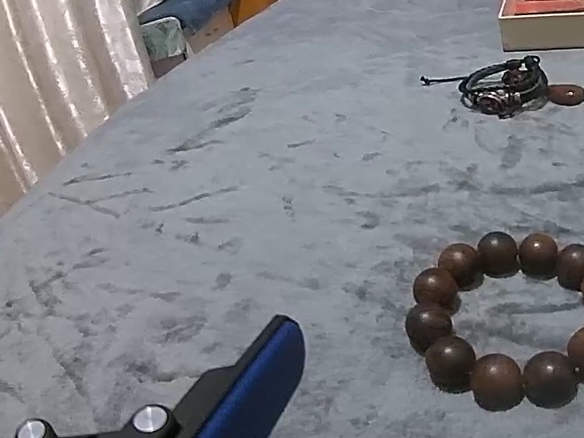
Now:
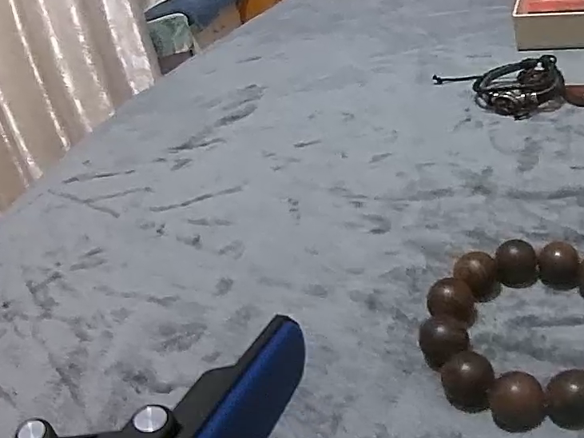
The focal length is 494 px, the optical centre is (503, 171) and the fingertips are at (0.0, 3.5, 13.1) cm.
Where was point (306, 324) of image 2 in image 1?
[304, 320]
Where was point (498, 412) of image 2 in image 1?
[479, 391]
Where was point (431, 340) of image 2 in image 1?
[416, 327]
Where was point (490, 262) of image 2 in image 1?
[473, 253]
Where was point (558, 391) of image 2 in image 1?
[534, 371]
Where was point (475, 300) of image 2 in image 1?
[458, 289]
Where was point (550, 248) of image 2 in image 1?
[529, 240]
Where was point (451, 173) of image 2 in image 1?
[439, 171]
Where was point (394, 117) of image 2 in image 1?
[384, 117]
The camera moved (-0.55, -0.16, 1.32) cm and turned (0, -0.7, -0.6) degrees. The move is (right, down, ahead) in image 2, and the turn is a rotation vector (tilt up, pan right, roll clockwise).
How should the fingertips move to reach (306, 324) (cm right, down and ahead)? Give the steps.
Match in image 1: (304, 320)
Lens distortion: too large to triangulate
Estimated depth ~ 19.8 cm
Right of the camera ~ -8.7 cm
Down from the camera ~ 6.8 cm
Offset = (right, down, depth) - fingertips = (-8.7, 6.8, 19.8) - (0.0, 3.5, 13.1) = (-8.7, 3.3, 6.7) cm
Between the fingers? no
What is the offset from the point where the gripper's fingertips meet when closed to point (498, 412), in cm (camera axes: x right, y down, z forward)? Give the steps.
Match in image 1: (479, 391)
Lens distortion: too large to triangulate
Estimated depth ~ 15.0 cm
Right of the camera ~ -0.1 cm
Down from the camera ~ 8.0 cm
Offset = (right, down, depth) - fingertips = (-0.1, 8.0, 15.0) - (0.0, 3.5, 13.1) = (-0.1, 4.5, 1.9) cm
Between the fingers? no
